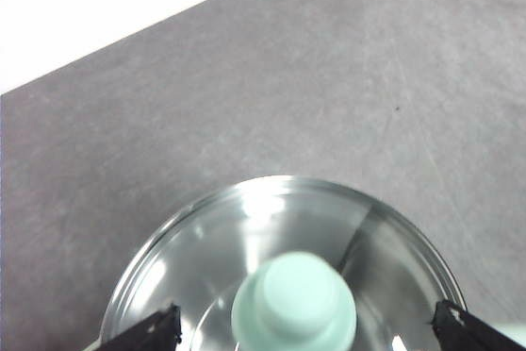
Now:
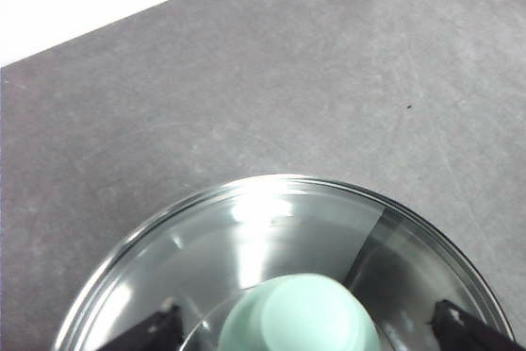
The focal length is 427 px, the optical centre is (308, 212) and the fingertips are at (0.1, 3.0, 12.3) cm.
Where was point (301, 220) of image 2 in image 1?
[298, 216]
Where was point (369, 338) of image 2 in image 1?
[346, 300]
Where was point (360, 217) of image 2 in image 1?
[350, 213]
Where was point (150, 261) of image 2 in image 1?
[179, 246]
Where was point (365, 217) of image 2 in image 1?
[354, 213]
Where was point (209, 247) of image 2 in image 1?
[223, 237]
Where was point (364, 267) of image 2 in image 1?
[355, 255]
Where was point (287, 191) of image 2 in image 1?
[286, 191]
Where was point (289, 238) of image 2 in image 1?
[289, 230]
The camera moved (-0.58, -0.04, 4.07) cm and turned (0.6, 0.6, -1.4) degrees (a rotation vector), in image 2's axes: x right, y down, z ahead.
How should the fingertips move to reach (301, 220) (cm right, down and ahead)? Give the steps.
In image 1: (298, 216)
Lens distortion: small
Without the rotation = (298, 216) rotated by (-0.6, -0.6, 1.4) degrees = (293, 220)
Parallax in x = 293 − 301 = -8 px, too small to triangulate
Depth ≈ 18.9 cm
Right of the camera = (x − centre x) × depth / focal length = (301 − 308) × 18.9 / 427 = -0.3 cm
Down from the camera = (y − centre y) × depth / focal length = (220 − 212) × 18.9 / 427 = 0.4 cm
From the fingertips = (right, down, depth) − fingertips = (-0.3, 0.4, 18.9) − (0.1, 3.0, 12.3) = (-0.4, -2.6, 6.6) cm
If I closed now, would that point be between the fingertips? no
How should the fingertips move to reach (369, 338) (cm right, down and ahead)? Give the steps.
In image 1: (346, 300)
Lens distortion: small
Without the rotation = (346, 300) rotated by (-0.6, -0.6, 1.4) degrees = (339, 305)
Parallax in y = 305 − 338 = -33 px
Pixels from centre = 305 − 212 = 93 px
Depth = (focal length × move down − pixels from centre × move ahead) / parallax = (427 × (-0.04) − 93 × 4.07) / (-33) = (-17.08 − 378.51) / (-33) = -395.59 / (-33) = 12.0 cm
Right of the camera = (x − centre x) × depth / focal length = (369 − 308) × 12.0 / 427 = 1.7 cm
Down from the camera = (y − centre y) × depth / focal length = (338 − 212) × 12.0 / 427 = 3.5 cm
From the fingertips = (right, down, depth) − fingertips = (1.7, 3.5, 12.0) − (0.1, 3.0, 12.3) = (1.6, 0.5, -0.3) cm
If I closed now, would that point be between the fingertips? yes
